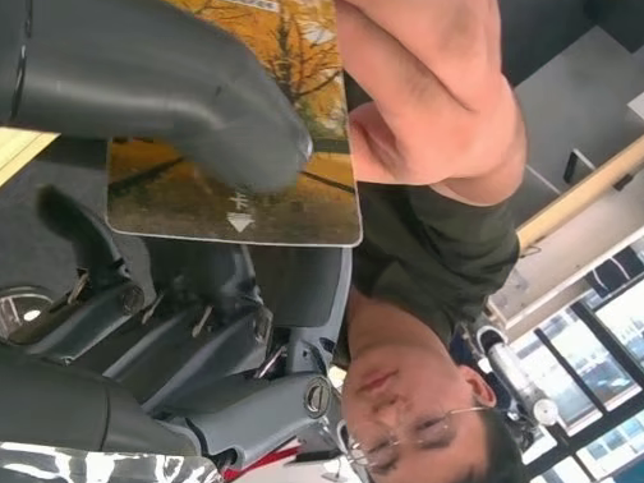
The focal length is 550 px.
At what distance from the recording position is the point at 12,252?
5.962 feet

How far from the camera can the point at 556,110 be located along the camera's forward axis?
8.980ft

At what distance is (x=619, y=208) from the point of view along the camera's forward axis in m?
2.704

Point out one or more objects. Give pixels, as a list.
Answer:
- card [256, 202]

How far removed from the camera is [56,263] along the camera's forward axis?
1.974 metres

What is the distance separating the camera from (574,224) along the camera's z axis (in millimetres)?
2763

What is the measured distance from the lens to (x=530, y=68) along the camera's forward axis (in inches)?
113.73

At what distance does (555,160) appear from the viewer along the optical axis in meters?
2.637

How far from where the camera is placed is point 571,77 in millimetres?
2784
